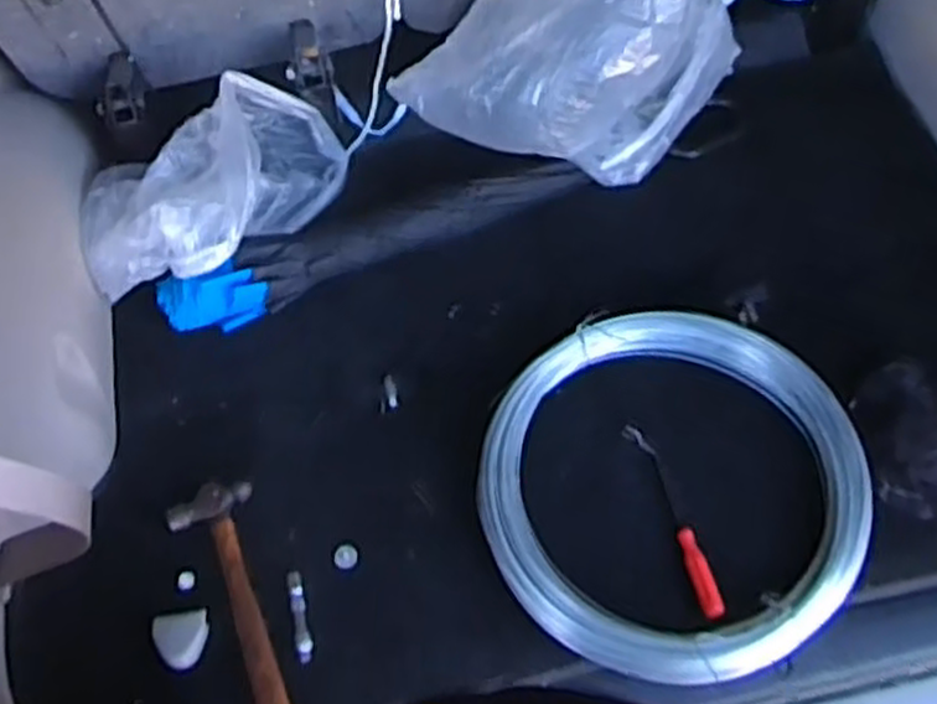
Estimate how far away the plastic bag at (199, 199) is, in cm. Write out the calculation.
Opposite edges: (97, 286), (318, 110)
Actual size ≈ 35.3 cm
Size in pixels = √((318 − 97)² + (286 − 110)²) = 283 px
Focal length ≈ 930 px
Depth = focal length × actual size ÷ size in pixels = 930 × 35.3 ÷ 283 = 116.0 cm
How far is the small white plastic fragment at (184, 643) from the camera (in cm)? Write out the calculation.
Opposite edges: (181, 612), (181, 671)
Actual size ≈ 6.2 cm
Size in pixels = 671 − 612 = 59 px
Depth = focal length × actual size ÷ size in pixels = 930 × 6.2 ÷ 59 = 97.7 cm
